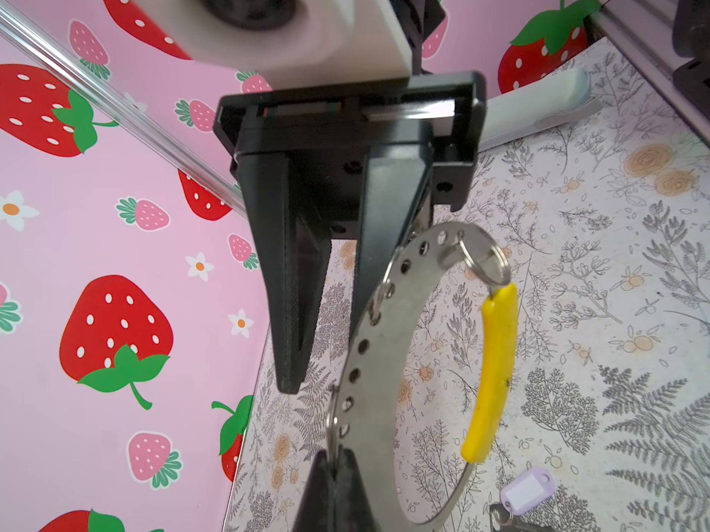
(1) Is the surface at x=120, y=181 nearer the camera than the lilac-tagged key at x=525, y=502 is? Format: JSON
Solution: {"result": false}
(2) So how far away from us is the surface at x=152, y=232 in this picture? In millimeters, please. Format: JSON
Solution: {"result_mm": 647}
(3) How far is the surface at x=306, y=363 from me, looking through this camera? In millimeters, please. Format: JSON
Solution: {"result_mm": 130}
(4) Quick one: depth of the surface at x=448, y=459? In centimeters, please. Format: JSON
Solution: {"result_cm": 35.0}
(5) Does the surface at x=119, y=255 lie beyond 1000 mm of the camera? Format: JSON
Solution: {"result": false}
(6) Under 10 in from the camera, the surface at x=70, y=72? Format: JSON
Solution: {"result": false}
